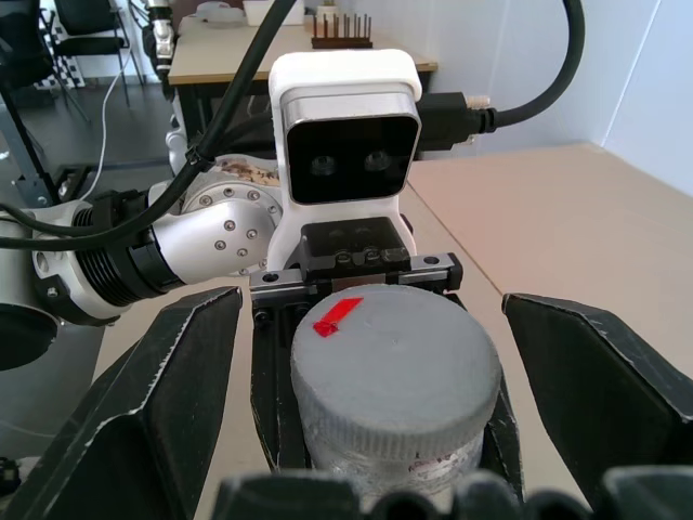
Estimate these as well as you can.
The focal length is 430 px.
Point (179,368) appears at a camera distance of 7 cm.
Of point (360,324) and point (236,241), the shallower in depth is point (360,324).
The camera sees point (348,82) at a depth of 12 cm.
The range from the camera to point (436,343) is 9 cm.
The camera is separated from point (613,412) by 7 cm.
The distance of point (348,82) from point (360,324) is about 7 cm.
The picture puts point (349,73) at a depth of 12 cm.
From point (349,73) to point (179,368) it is 9 cm.
